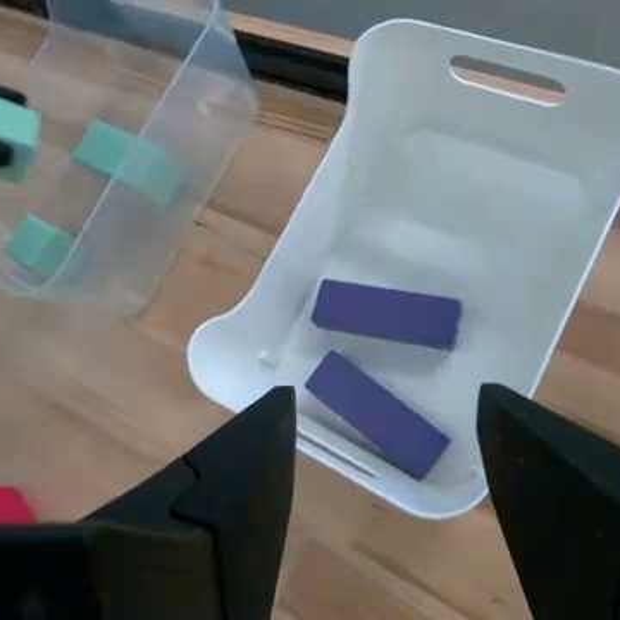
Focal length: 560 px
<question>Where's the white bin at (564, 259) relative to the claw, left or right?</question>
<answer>right</answer>
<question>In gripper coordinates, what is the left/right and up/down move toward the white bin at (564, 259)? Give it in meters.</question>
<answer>right: 0.105, down: 0.020</answer>
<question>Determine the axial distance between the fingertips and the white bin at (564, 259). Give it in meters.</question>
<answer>0.184</answer>
